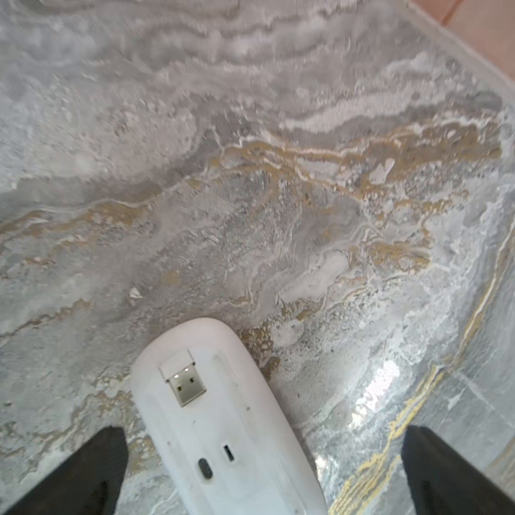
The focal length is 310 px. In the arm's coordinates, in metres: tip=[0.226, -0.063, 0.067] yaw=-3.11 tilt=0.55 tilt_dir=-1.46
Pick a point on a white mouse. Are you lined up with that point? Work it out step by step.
White mouse: at (219, 430)
Going straight down, the gripper lands at: (275, 396)
Gap right in the picture ≈ -0.024 m
Gap up in the picture ≈ -0.012 m
Picture right, in the arm's axes = (cos(yaw), sin(yaw)) = (cos(-3.11), sin(-3.11)) = (-1.000, -0.032)
Picture up, in the arm's axes = (-sin(yaw), cos(yaw)) = (0.032, -1.000)
Move = gap right · picture right + gap up · picture up = -0.024 · (-1.000, -0.032) + (-0.012) · (0.032, -1.000) = (0.024, 0.013) m
New position = tip + move = (0.226, -0.063) + (0.024, 0.013) = (0.250, -0.050) m
Distance to move = √(0.024² + 0.013²) = 0.027 m
Lined up (within 0.02 m)? 0.027 ≥ 0.02, so no
